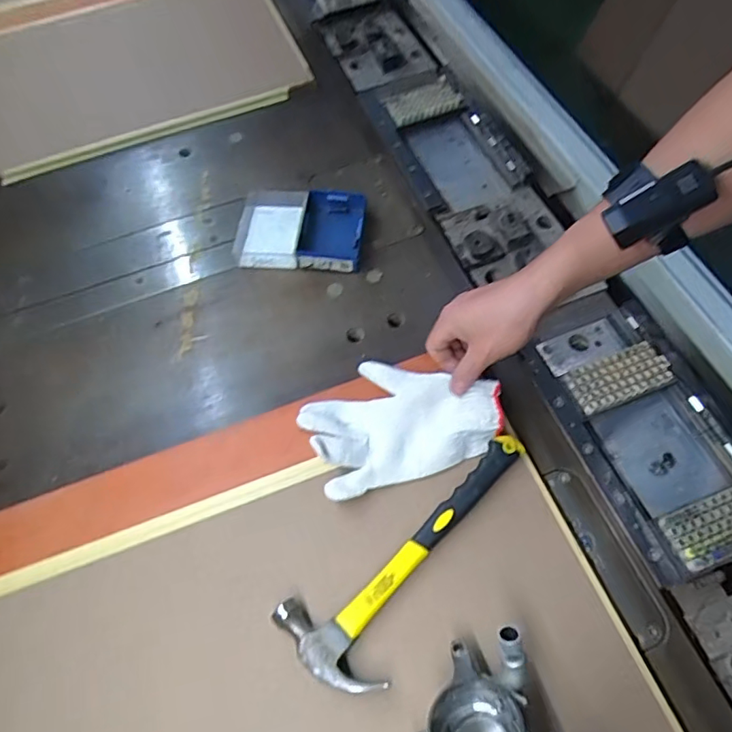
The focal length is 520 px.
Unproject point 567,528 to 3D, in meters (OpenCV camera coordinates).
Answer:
(0.191, 0.155, 0.495)

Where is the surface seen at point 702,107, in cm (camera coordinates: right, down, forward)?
(25.4, -19.5, 39.4)

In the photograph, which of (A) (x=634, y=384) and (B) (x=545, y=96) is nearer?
(A) (x=634, y=384)

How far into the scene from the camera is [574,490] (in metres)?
0.514

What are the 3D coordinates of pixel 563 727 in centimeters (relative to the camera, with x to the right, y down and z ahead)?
(15.5, 28.3, 40.9)

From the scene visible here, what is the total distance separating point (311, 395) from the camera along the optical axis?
56.5 centimetres

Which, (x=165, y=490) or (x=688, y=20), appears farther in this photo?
(x=688, y=20)

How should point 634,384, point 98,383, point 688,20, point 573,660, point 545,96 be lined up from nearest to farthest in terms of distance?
point 573,660
point 634,384
point 98,383
point 545,96
point 688,20

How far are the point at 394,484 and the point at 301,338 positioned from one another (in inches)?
8.23

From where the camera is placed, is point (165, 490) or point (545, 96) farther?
point (545, 96)

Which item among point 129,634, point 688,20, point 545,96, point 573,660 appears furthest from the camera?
point 688,20

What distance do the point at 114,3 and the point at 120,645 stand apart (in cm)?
112.3

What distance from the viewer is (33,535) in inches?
20.15

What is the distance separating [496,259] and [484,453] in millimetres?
272

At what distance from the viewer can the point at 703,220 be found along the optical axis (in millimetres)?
408

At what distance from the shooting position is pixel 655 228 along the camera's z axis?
0.382 m

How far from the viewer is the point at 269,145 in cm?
77.3

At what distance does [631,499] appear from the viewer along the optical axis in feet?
1.657

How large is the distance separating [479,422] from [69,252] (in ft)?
1.923

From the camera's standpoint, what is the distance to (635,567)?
47.6 cm

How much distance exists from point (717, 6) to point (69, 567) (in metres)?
2.164

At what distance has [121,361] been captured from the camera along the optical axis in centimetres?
62.7

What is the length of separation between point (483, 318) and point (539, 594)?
252mm
